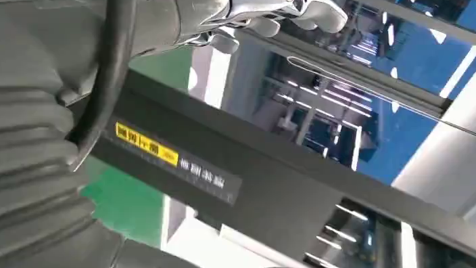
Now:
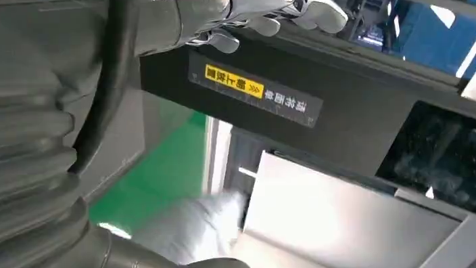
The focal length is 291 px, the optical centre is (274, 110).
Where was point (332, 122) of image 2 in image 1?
[253, 204]
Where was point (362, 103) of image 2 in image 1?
[284, 190]
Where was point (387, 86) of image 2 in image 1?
[311, 179]
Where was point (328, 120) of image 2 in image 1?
[248, 201]
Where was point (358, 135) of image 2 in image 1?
[281, 221]
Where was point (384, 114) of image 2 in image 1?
[308, 206]
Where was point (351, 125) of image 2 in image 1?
[274, 211]
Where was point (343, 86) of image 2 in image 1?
[263, 170]
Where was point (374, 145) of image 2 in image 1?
[298, 235]
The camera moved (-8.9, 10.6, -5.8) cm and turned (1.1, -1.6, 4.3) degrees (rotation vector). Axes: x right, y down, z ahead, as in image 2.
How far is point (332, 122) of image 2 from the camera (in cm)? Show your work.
Same point in image 1: (253, 204)
Lens distortion: small
With the camera's turn undone = (253, 204) rotated by (-1.1, 1.6, -4.3) degrees = (268, 211)
Disparity in y = 211 - 122 = 89 px
Pixels from centre = 211 - 110 = 101 px
Depth = (focal length * move down - pixels from centre * move ahead) / disparity = (291 * 10.6 - 101 * (-5.8)) / 89 = (3084.6 - (-585.8)) / 89 = 3670.4 / 89 = 41.2 cm
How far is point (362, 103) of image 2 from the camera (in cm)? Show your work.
Same point in image 1: (284, 190)
Lens distortion: small
With the camera's turn undone = (284, 190) rotated by (-1.1, 1.6, -4.3) degrees = (298, 195)
Disparity in y = 195 - 103 = 92 px
Pixels from centre = 195 - 110 = 85 px
Depth = (focal length * move down - pixels from centre * move ahead) / disparity = (291 * 10.6 - 85 * (-5.8)) / 92 = (3084.6 - (-493)) / 92 = 3577.6 / 92 = 38.9 cm
